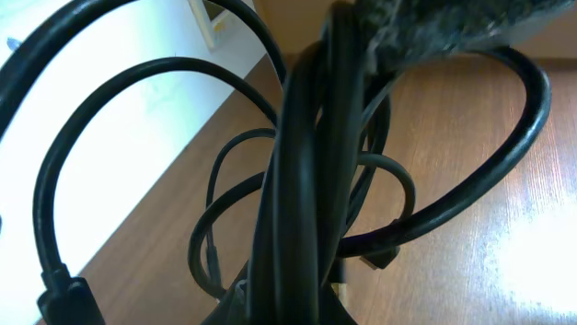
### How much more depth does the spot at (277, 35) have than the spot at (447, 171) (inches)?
15.4 in

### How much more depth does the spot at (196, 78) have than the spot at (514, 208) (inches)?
10.6 in

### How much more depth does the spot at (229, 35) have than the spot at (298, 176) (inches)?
28.0 in

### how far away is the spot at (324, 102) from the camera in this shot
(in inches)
2.8 in

